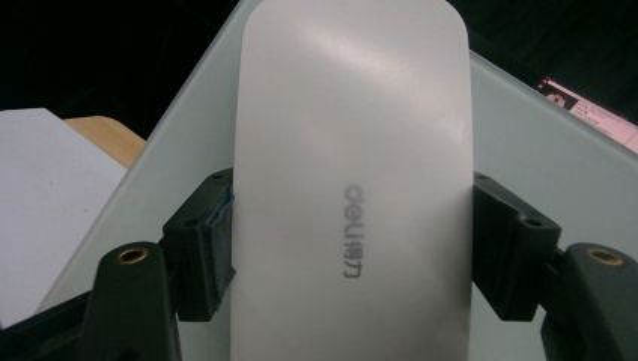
Query: Taking depth into account, what's the distance between the spot at (363, 77) and the eraser near (354, 172)?
[1] 0.025 metres [2] 0.045 metres
Result: 1
Query: How much distance separates the camera from the eraser near (354, 172)?
[1] 0.054 metres [2] 0.085 metres [3] 0.133 metres
Result: 2
Query: Say which is nearer to the lens: the spot at (417, 92) or the spot at (53, 151).
[1] the spot at (53, 151) [2] the spot at (417, 92)
Result: 2
